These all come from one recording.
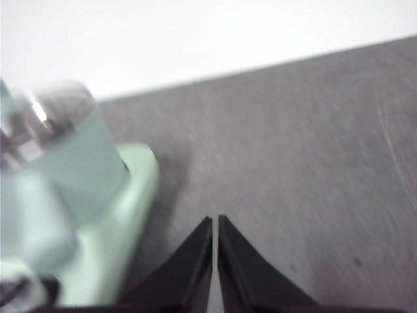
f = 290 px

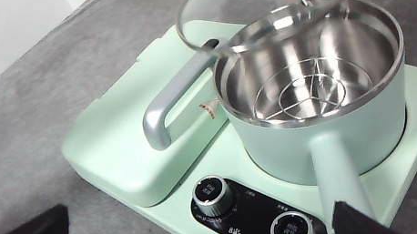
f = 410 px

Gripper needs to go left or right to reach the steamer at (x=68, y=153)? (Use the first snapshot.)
From what I can see, left.
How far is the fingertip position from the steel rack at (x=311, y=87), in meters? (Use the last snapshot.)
0.253 meters, roughly.
